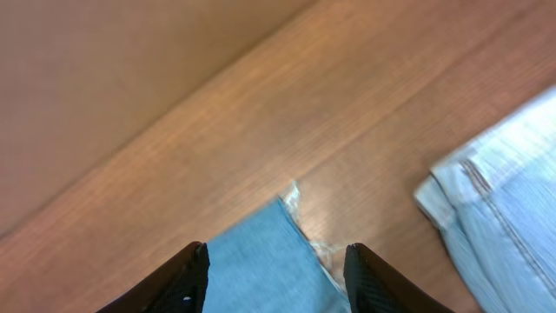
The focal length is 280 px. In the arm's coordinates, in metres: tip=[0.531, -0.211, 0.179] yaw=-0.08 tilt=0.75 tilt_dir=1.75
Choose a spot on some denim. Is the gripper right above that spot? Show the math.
Denim: at (267, 275)
Going straight down, the gripper lands at: (320, 246)
Error right in the image ~ -0.052 m
Error up in the image ~ -0.027 m
Image right, in the arm's axes = (cos(yaw), sin(yaw)) = (cos(-0.08), sin(-0.08)) = (0.997, -0.080)
Image up, in the arm's axes = (-sin(yaw), cos(yaw)) = (0.080, 0.997)
Move = error right * image right + error up * image up = -0.052 * (0.997, -0.080) + (-0.027) * (0.080, 0.997) = (-0.054, -0.023) m
New position = tip + move = (0.531, -0.211) + (-0.054, -0.023) = (0.477, -0.234) m
Length of the move = sqrt((-0.054)**2 + (-0.023)**2) = 0.059 m
Lined up (within 0.02 m)? 0.059 >= 0.02, so no
